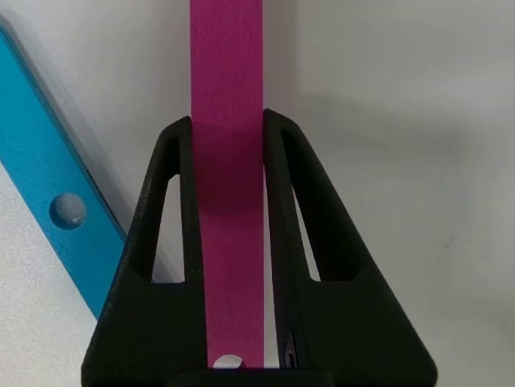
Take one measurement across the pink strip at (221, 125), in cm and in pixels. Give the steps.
True size ≈ 1.7 cm
Endpoints: (191, 126), (262, 125)
Size in the image = √((262 - 191)² + (126 - 125)²) = 71 px
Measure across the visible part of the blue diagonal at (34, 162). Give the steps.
True size ≈ 1.9 cm
Endpoints: (10, 178), (71, 141)
Size in the image = √((71 - 10)² + (178 - 141)²) = 71 px
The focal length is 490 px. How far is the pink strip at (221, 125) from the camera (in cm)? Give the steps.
Depth = focal length × true size / size in the image = 490 × 1.7 / 71 = 11.7 cm
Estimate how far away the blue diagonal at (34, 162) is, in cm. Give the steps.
Depth = focal length × true size / size in the image = 490 × 1.9 / 71 = 13.1 cm
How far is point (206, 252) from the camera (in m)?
0.124
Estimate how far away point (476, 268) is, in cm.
13.0
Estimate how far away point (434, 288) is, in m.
0.132
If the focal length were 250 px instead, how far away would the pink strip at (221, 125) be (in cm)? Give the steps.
Depth = focal length × true size / size in the image = 250 × 1.7 / 71 = 6.0 cm
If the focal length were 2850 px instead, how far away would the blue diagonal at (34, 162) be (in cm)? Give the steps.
Depth = focal length × true size / size in the image = 2850 × 1.9 / 71 = 76.3 cm
